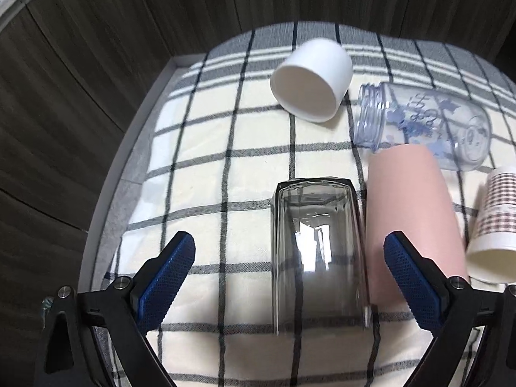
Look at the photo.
4 in of clearance, enough for the white cup at [310, 83]? (Y/N)
Y
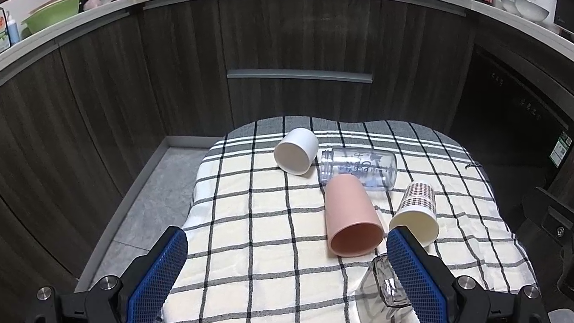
4 in of clearance, enough for the pink cup at [352, 220]? (Y/N)
Y
